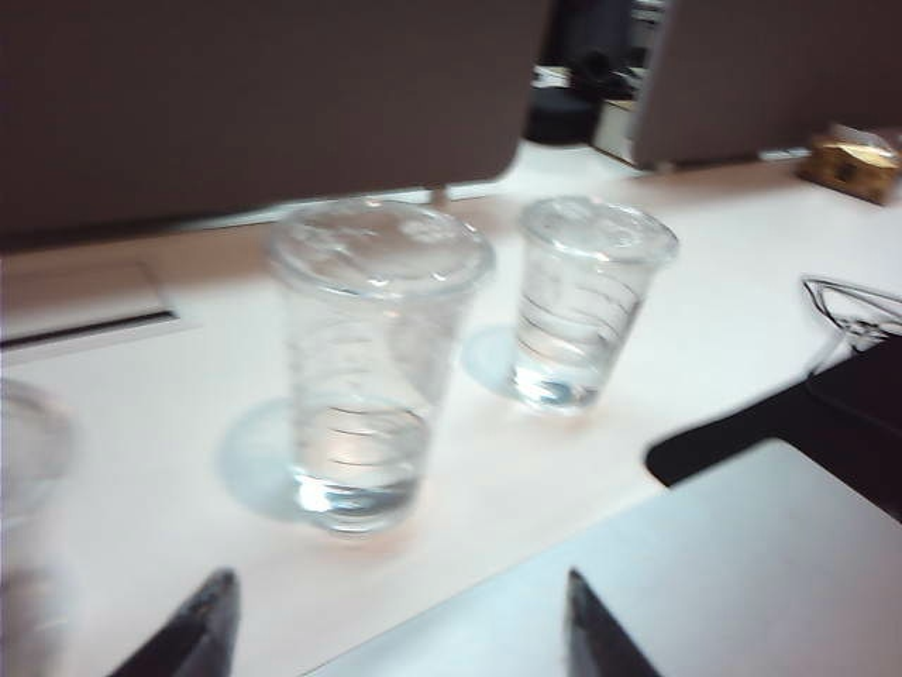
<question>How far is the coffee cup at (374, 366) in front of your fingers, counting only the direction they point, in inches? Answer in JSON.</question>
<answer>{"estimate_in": 6.2}</answer>
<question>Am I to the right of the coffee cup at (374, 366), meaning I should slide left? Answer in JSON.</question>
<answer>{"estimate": true}</answer>
